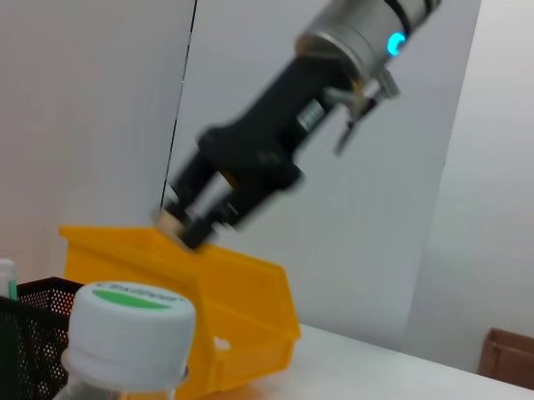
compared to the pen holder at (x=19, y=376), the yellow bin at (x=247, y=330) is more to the right in this shot.
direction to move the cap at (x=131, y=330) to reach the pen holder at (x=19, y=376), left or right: left
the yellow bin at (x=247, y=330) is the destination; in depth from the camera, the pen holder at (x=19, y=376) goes farther
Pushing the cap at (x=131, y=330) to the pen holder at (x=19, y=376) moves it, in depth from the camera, farther
